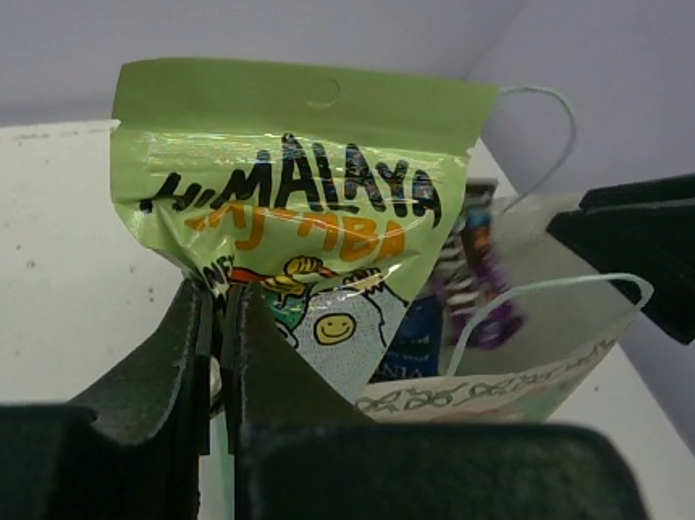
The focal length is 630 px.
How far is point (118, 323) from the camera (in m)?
0.56
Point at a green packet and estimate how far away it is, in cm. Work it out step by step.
Pixel: (307, 183)
Opposite edges: (112, 147), (438, 248)
Size in the image = √((438 - 112)² + (248 - 147)²) = 341 px
Real size ≈ 8.1 cm
Depth = focal length × real size / size in the image = 630 × 8.1 / 341 = 15.0 cm
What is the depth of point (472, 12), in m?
0.83
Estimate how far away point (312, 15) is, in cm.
70.8
